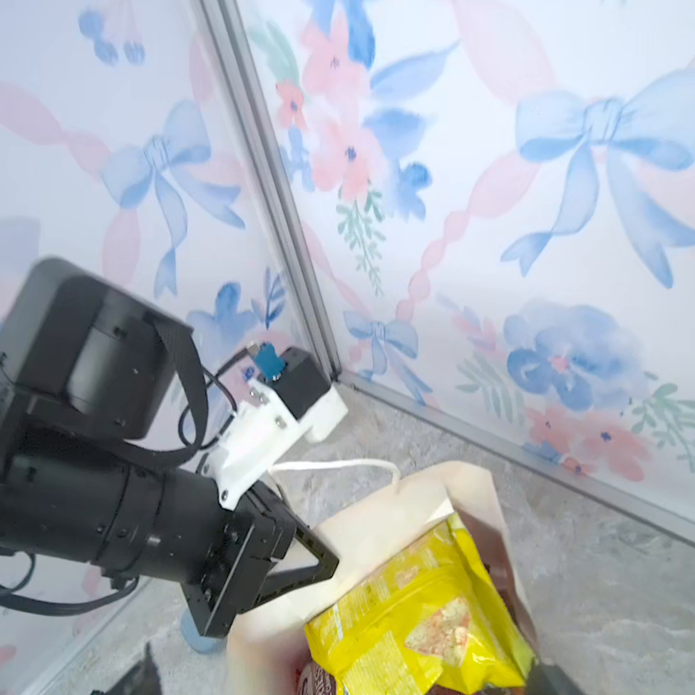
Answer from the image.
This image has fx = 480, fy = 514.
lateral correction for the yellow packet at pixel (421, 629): Right.
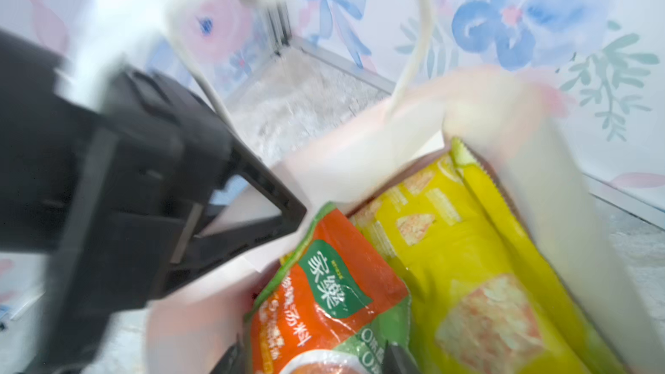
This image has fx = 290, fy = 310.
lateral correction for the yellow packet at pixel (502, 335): Right.
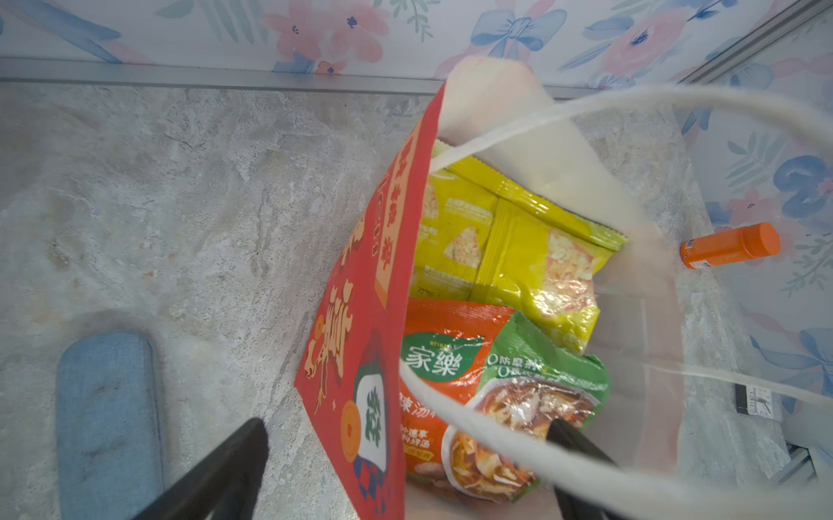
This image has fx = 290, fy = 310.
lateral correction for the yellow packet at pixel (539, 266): Right.
